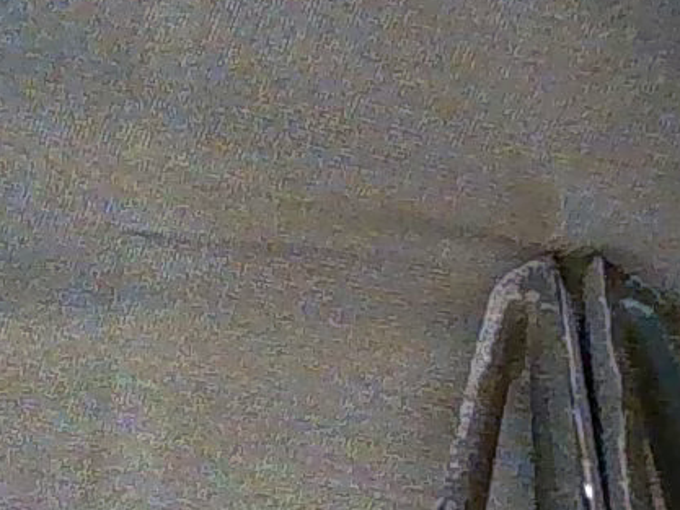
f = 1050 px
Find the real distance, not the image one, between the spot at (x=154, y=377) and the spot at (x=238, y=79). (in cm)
4.1 centimetres
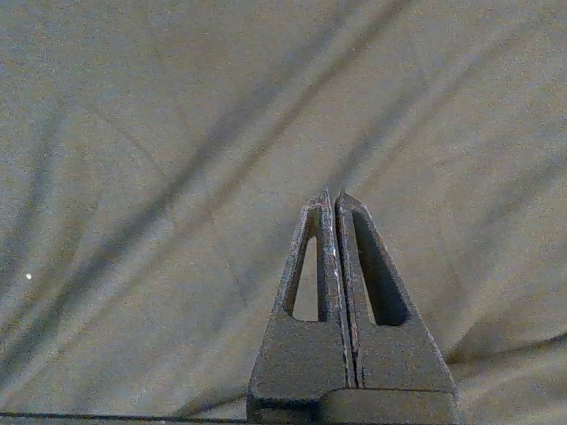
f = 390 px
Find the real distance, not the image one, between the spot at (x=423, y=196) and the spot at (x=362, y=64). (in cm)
7.7 centimetres
